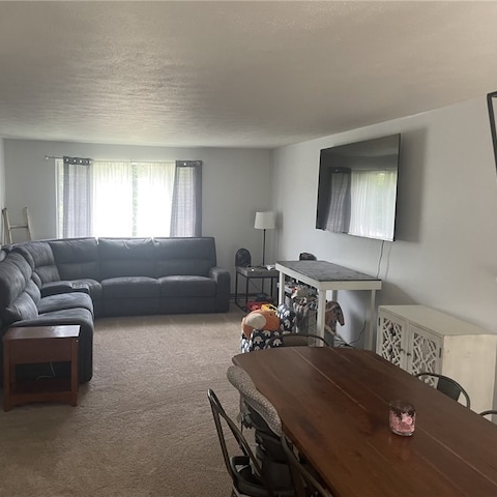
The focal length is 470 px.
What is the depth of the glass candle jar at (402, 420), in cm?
171.9
